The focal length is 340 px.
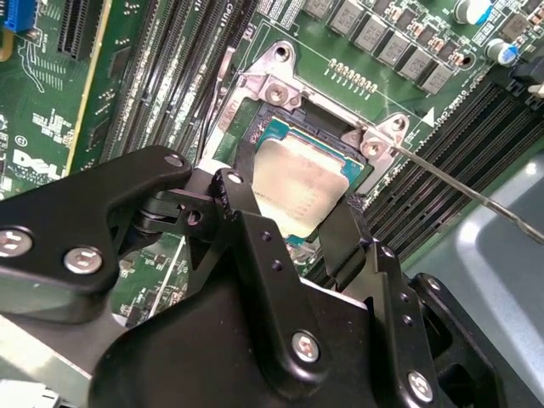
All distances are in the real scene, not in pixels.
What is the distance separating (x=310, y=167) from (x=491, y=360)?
0.09 m

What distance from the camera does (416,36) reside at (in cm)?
11.9

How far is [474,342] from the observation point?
0.09m

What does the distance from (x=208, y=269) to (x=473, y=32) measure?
123mm

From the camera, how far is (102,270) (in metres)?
0.06

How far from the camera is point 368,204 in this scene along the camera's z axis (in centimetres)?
16.2

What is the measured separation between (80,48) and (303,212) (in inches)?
4.21

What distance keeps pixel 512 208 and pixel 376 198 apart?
0.06m

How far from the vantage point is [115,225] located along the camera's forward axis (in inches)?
3.29

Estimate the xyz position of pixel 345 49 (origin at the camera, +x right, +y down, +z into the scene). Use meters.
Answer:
(0.028, -0.056, 0.123)

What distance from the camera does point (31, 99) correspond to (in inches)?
5.37

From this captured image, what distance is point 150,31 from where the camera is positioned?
120 millimetres

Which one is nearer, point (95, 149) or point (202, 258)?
point (202, 258)

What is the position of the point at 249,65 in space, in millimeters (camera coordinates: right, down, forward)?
(-8, -52, 127)

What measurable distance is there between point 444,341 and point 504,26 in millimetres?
110

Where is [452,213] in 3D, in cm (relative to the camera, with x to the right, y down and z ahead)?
(8.9, 0.6, 16.4)

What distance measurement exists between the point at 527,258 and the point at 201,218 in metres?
0.13

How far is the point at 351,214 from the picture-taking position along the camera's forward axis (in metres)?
0.14

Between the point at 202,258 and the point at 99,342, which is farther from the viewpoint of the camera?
the point at 202,258

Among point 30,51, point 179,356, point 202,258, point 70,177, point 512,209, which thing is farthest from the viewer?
point 512,209

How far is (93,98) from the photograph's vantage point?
10.8 cm

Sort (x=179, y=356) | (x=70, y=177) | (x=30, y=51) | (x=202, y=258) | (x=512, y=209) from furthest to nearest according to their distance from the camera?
1. (x=512, y=209)
2. (x=30, y=51)
3. (x=202, y=258)
4. (x=70, y=177)
5. (x=179, y=356)

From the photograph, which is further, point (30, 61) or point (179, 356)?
point (30, 61)
